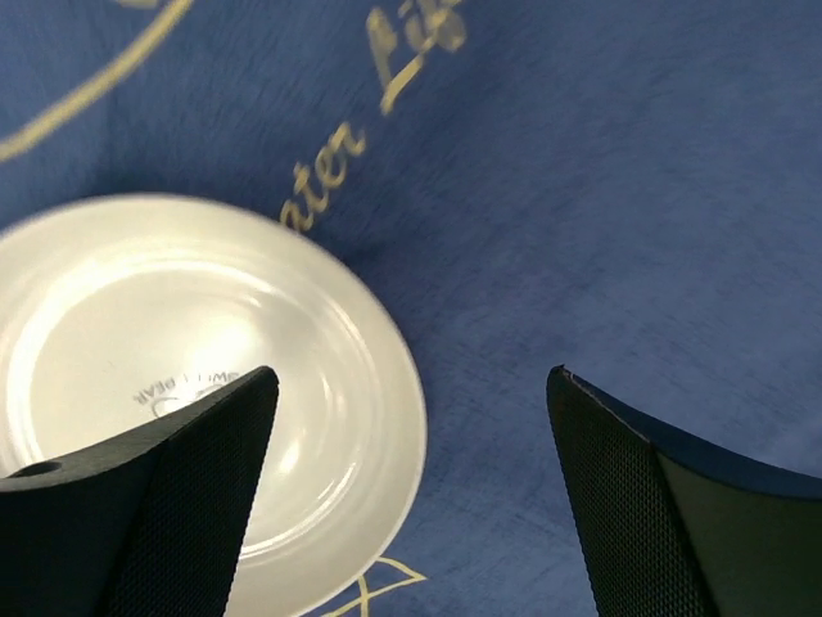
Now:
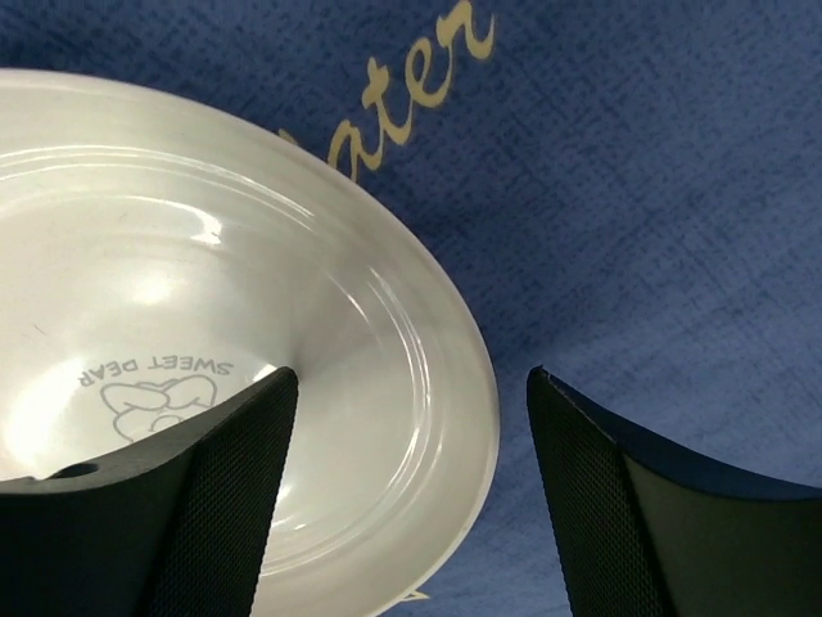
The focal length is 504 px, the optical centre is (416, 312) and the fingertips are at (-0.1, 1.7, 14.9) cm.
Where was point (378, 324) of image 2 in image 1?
[336, 336]
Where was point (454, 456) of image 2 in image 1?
[397, 429]
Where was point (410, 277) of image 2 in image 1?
[351, 299]
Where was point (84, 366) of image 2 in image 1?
[140, 388]
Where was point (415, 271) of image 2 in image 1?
[354, 295]
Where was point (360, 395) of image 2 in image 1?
[329, 390]
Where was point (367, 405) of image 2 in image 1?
[336, 397]
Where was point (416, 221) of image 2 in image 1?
[344, 256]
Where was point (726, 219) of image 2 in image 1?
[549, 221]
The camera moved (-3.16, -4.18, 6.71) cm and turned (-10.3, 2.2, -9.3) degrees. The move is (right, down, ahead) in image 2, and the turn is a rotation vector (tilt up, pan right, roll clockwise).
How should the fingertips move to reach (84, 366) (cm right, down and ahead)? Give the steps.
Same point in image 1: (140, 388)
Lens distortion: small
Without the rotation = (140, 388) rotated by (10.3, -2.2, 9.3) degrees = (114, 250)
Shift in y = 250 - 366 = -116 px
Pixels from centre = 250 - 312 = -62 px
Depth = (focal length * move down - pixels from centre * move ahead) / shift = (504 * (-4.18) - (-62) * 6.71) / (-116) = (-2106.72 - (-416.02)) / (-116) = -1690.7 / (-116) = 14.6 cm
Right of the camera ~ -9.8 cm
Down from the camera ~ 1.6 cm
From the fingertips = (right, down, depth) - fingertips = (-9.8, 1.6, 14.6) - (-0.1, 1.7, 14.9) = (-9.7, -0.1, -0.3) cm
Between the fingers? no
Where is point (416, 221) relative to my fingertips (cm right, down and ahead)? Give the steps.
Same point in image 1: (344, 256)
Lens distortion: small
Without the rotation = (344, 256) rotated by (10.3, -2.2, 9.3) degrees = (339, 148)
Shift in x = 339 - 416 = -77 px
Pixels from centre = 339 - 416 = -77 px
Depth = (focal length * move right - pixels from centre * move ahead) / shift = (504 * (-3.16) - (-77) * 6.71) / (-77) = (-1592.64 - (-516.67)) / (-77) = -1075.97 / (-77) = 14.0 cm
Right of the camera = (x - centre x) * depth / focal length = (416 - 416) * 14.0 / 504 = 0.0 cm
Down from the camera = (y - centre y) * depth / focal length = (221 - 312) * 14.0 / 504 = -2.5 cm
From the fingertips = (right, down, depth) - fingertips = (0.0, -2.5, 14.0) - (-0.1, 1.7, 14.9) = (0.1, -4.2, -0.9) cm
Between the fingers? no
